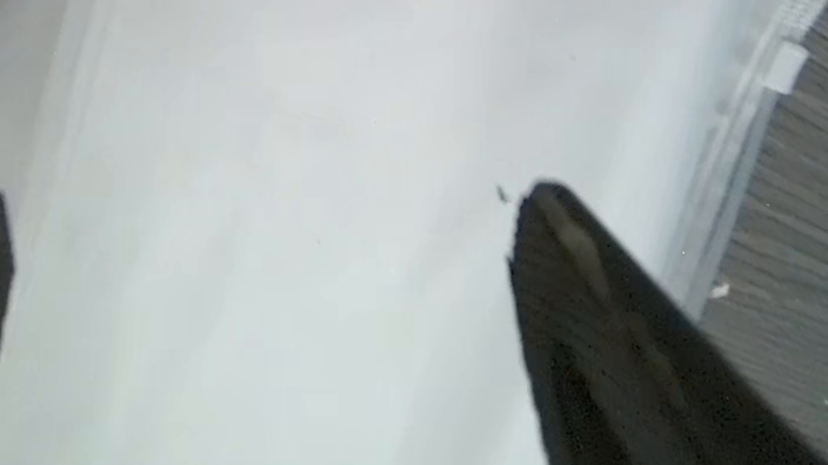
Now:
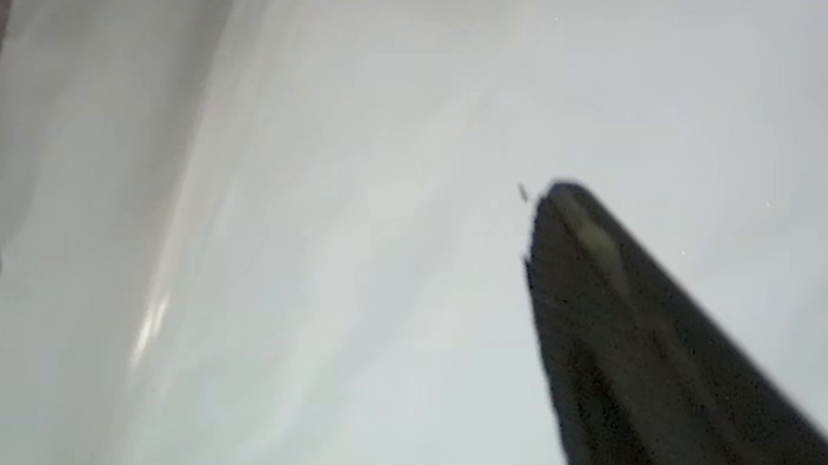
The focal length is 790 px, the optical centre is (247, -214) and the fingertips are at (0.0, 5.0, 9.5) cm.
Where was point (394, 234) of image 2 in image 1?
[192, 262]
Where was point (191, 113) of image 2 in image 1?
[18, 187]
